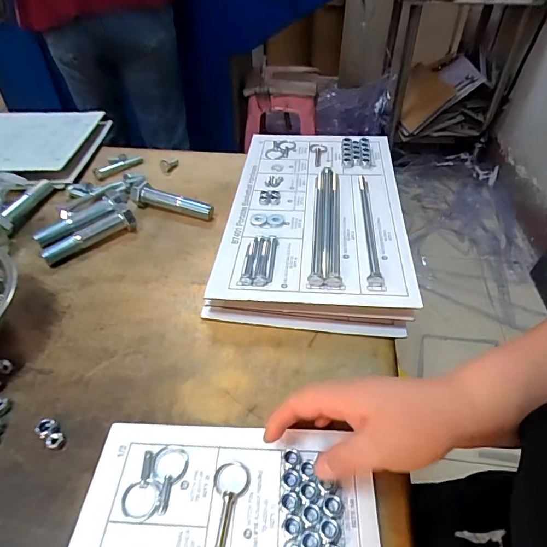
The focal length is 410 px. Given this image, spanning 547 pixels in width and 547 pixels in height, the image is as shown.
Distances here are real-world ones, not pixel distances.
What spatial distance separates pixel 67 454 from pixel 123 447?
50mm

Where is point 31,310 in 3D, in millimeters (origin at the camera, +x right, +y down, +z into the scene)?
(-280, 43, 469)

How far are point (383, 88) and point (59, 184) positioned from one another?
6.609 feet

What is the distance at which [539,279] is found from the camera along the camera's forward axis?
1.438m

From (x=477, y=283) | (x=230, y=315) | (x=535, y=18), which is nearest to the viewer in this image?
(x=230, y=315)

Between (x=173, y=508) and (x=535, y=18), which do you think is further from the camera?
(x=535, y=18)

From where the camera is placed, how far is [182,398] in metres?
0.387

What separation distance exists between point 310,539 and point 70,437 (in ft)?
0.728

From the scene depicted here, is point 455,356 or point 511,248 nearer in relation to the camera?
point 455,356

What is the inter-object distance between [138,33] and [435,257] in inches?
51.42

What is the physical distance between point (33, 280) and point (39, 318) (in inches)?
2.62

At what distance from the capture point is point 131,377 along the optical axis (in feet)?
1.321

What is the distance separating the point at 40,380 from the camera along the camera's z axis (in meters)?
0.402

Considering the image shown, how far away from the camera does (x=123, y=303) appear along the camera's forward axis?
1.562ft

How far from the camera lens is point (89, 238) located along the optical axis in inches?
21.29

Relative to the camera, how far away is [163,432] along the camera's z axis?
35.5 cm

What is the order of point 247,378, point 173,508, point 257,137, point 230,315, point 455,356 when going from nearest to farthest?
point 173,508
point 247,378
point 230,315
point 257,137
point 455,356

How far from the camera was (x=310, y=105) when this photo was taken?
5.862ft

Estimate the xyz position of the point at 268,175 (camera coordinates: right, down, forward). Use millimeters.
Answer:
(-8, -149, 617)

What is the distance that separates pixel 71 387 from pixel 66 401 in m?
0.015

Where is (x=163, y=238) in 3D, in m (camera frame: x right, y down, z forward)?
(-0.154, -0.050, 0.571)

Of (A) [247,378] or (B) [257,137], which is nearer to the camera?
(A) [247,378]

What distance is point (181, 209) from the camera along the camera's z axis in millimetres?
596
